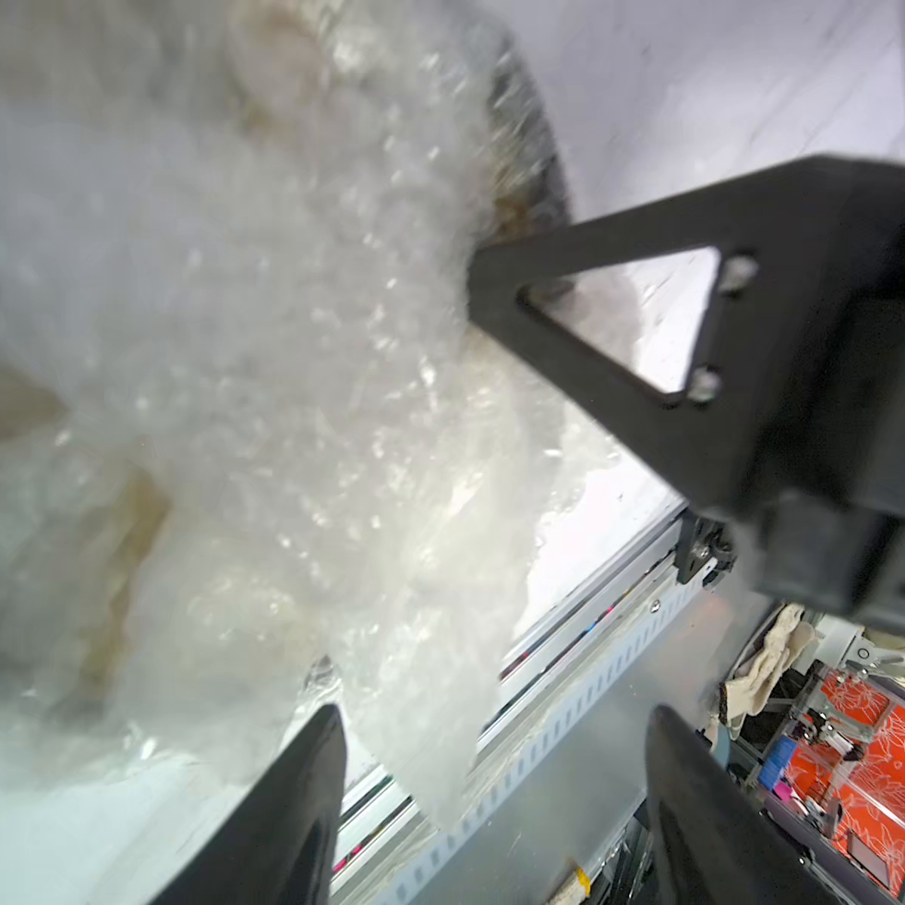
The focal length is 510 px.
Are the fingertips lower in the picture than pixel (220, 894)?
No.
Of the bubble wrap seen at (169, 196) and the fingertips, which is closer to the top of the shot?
The bubble wrap seen at (169, 196) is closer to the top edge than the fingertips.
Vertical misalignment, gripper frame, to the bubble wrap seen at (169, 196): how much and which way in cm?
About 8cm up.
